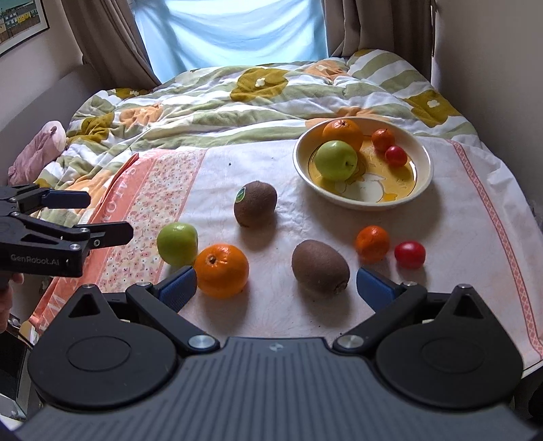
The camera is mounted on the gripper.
To put a marker next to the cherry tomato at column 410, row 254 on the side farthest from the plain kiwi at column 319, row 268, should it go on the right or left of the cherry tomato at column 410, row 254 in the photo?
=> right
Suppose something hits the plain kiwi on the side opposite the cherry tomato at column 410, row 254. Does the plain kiwi move right or left in the image?
=> right
